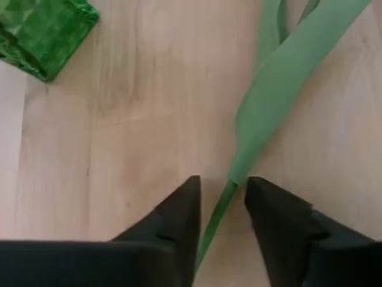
[request] Please say whether the green vase at <23, 32> lies to the right of the robot's hand.
[a] No
[b] Yes
[reply] a
[request] in gripper frame, up/down to the green vase at <23, 32>?
[a] up 0.065 m
[b] down 0.065 m
[reply] a
[request] Up or down, and how much, to bring the fingers in line with the green stem at <214, 219> in the wrist camera picture?
[reply] Down 0.009 m
[request] how much left or right till im lined up with the green stem at <214, 219>
[reply] Left 0.006 m
[request] What's the forward offset of the green vase at <23, 32> from the fingertips along the tool axis?
[a] 0.066 m
[b] 0.042 m
[c] 0.103 m
[reply] b
